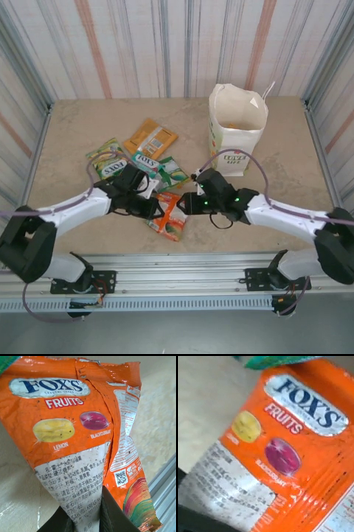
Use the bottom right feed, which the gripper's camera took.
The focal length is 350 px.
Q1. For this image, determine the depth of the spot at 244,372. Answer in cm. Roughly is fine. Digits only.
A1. 27

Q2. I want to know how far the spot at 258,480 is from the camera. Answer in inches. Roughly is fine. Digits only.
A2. 6

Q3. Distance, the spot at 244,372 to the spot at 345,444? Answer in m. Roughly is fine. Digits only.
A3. 0.15

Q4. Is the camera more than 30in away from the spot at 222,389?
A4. No

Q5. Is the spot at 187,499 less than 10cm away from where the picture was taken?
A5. No

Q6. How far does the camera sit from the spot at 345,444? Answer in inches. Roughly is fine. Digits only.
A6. 6

